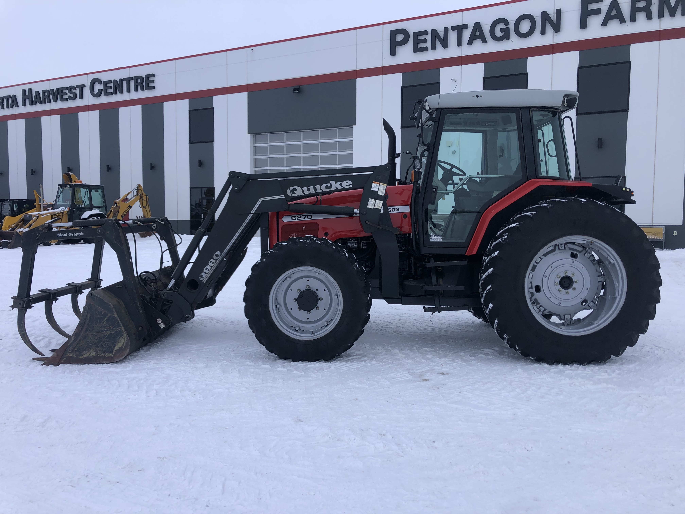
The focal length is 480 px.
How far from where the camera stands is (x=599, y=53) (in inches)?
527

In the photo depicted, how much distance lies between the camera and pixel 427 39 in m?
15.3

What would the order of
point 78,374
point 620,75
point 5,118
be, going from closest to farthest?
point 78,374, point 620,75, point 5,118

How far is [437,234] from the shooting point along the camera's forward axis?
4.24m

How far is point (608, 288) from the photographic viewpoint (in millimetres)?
3945

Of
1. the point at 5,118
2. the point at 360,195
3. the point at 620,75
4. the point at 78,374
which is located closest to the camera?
the point at 78,374

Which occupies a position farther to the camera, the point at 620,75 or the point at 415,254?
the point at 620,75

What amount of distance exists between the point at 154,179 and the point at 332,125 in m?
8.70

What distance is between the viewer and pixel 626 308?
12.5ft

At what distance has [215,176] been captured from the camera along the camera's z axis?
62.8 ft

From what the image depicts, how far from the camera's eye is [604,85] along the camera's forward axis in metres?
13.5

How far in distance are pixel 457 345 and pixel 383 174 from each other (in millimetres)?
1766

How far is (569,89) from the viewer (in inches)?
553

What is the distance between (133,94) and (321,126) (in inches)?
364

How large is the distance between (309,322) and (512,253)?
177 cm

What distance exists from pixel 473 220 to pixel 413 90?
12.6 m

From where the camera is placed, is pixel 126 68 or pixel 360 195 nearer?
pixel 360 195

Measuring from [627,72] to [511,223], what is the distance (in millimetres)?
12367

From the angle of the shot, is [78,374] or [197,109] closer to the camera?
[78,374]

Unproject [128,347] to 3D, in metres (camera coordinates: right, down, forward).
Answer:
(-1.82, 0.77, 4.04)

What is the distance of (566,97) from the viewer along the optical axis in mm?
4023

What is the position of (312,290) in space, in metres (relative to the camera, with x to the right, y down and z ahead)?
(-0.25, 0.29, 4.04)

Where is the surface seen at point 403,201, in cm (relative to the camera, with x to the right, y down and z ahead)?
(56, -51, 438)
